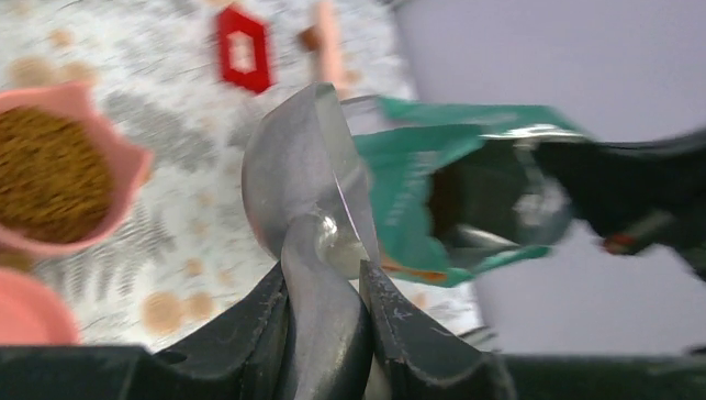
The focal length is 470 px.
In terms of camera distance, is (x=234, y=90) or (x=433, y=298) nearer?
(x=234, y=90)

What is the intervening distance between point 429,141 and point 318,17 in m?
0.522

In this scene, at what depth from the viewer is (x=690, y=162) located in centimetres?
30.0

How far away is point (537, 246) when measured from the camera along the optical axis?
37.1 centimetres

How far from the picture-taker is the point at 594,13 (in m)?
0.837

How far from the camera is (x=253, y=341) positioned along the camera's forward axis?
0.082m

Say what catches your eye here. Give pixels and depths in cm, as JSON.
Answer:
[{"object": "eared pink bowl", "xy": [37, 178], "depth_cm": 33.9}, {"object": "grey metal scoop", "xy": [307, 166], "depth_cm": 15.9}]

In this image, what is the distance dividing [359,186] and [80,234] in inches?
11.58

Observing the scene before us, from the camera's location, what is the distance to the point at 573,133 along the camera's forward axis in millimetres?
350

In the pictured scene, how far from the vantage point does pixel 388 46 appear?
993 millimetres

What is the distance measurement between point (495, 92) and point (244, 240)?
2.067 ft

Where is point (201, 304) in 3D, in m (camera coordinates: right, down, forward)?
(-0.150, 0.103, 0.458)

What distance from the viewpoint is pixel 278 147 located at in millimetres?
165

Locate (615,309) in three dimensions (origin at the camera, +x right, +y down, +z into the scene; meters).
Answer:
(0.442, 0.185, 0.805)

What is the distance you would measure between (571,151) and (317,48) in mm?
505

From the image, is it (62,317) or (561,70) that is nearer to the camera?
(62,317)

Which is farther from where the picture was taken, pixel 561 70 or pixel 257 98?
pixel 561 70

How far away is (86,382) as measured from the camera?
0.105 ft
